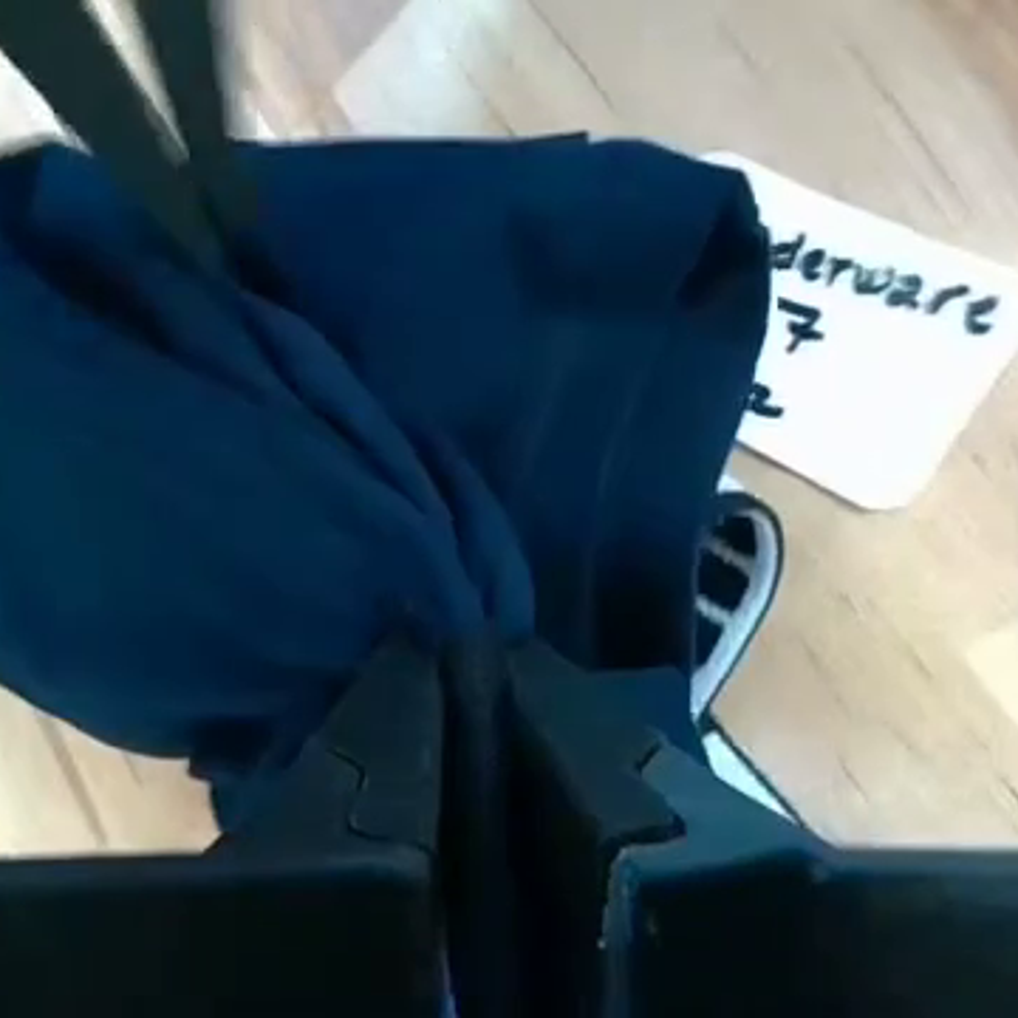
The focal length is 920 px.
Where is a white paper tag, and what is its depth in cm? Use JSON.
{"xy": [900, 320], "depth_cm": 12.6}
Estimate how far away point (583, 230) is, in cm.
12.7
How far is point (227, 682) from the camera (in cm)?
13.1
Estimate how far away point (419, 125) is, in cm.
16.3
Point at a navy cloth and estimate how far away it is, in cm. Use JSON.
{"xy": [343, 442], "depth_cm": 12.0}
